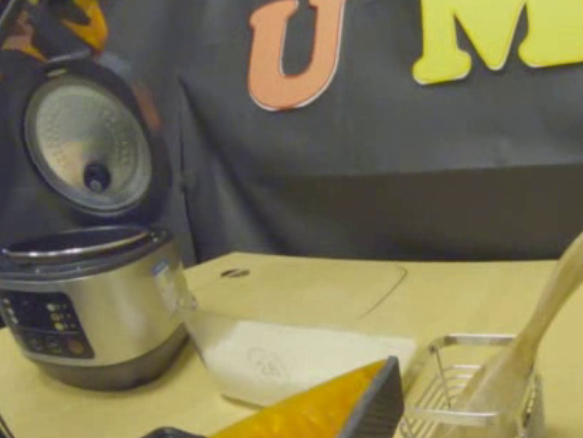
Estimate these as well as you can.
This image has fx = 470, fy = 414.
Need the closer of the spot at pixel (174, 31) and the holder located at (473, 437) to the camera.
holder located at (473, 437)
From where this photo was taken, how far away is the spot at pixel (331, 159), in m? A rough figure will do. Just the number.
0.92
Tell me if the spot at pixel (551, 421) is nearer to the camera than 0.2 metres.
No
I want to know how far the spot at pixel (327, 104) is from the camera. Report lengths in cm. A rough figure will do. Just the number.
92
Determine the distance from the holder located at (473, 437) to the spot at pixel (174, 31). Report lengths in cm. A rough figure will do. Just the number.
142
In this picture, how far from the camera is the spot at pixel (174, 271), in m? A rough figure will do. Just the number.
0.55
